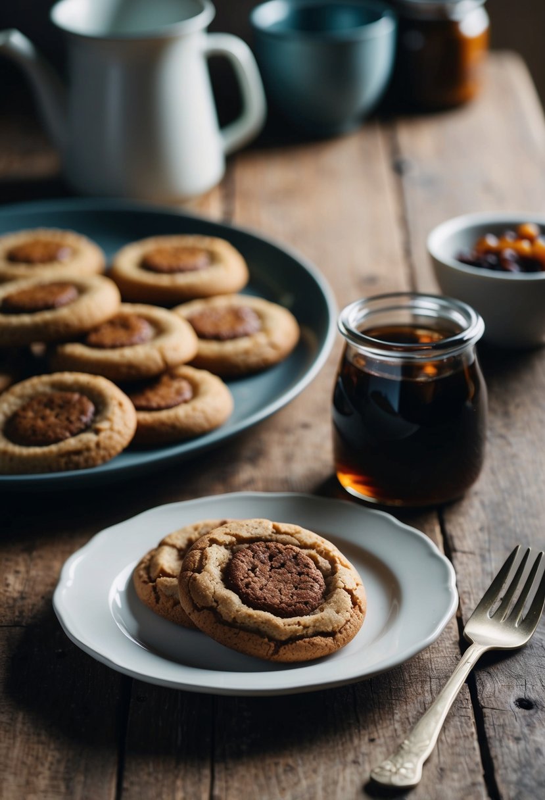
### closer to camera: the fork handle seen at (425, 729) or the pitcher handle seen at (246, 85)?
The fork handle.

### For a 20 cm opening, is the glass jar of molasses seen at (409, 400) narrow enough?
Yep.

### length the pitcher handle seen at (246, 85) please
About 7.8 cm.

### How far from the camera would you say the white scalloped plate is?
About 54.6 cm.

